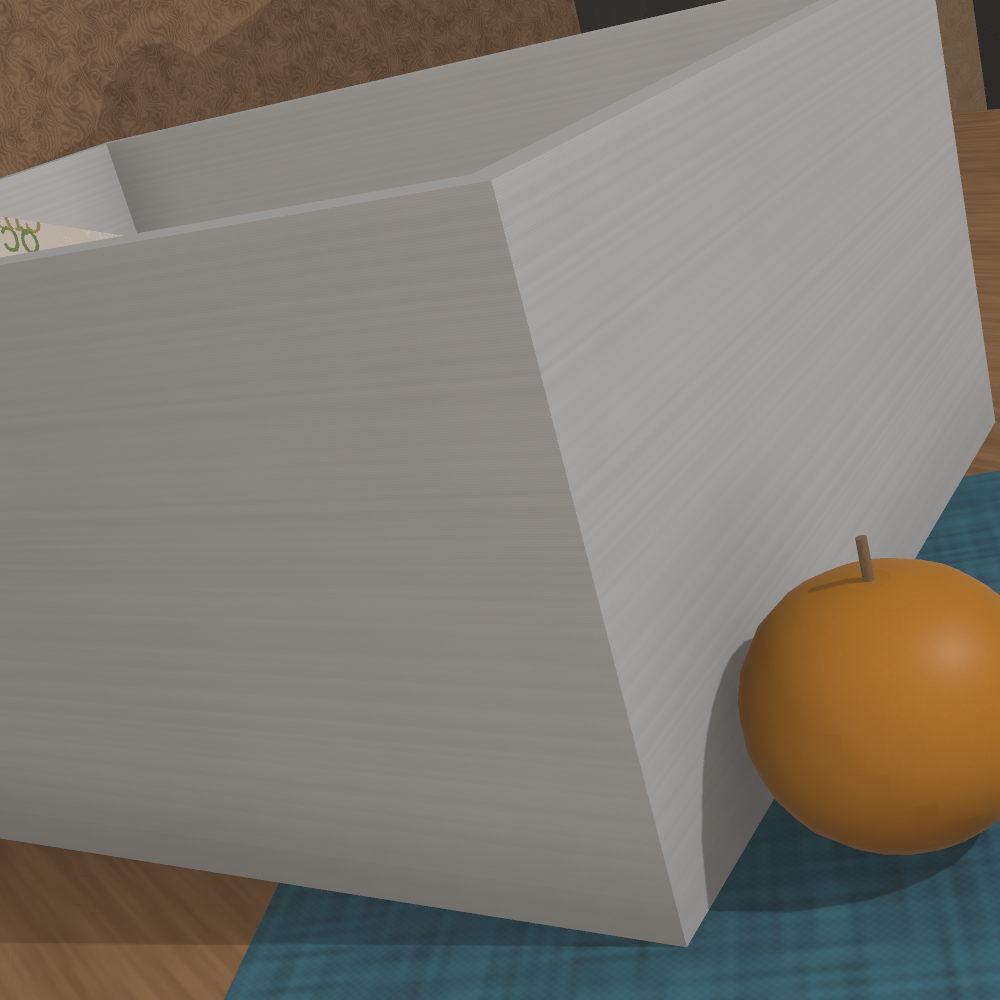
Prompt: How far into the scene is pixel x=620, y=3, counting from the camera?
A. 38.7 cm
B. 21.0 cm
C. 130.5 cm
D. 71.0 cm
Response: D

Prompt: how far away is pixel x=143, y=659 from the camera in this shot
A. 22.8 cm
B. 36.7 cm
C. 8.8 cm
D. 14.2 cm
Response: B

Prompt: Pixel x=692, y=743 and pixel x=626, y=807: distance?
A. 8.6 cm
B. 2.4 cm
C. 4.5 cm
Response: B

